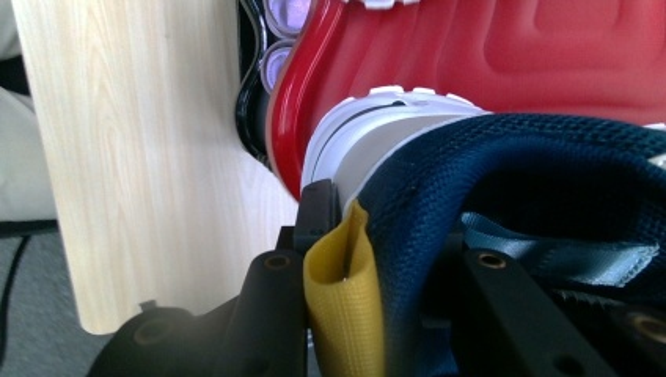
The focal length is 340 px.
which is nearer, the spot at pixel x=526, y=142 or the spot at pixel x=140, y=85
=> spot at pixel x=526, y=142
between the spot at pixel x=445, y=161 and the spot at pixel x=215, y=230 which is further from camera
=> spot at pixel x=215, y=230
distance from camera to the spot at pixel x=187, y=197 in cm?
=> 47.2
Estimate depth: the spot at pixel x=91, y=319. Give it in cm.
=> 46.6
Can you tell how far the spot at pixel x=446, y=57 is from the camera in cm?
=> 18.6
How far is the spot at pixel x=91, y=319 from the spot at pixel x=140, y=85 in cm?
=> 32.6
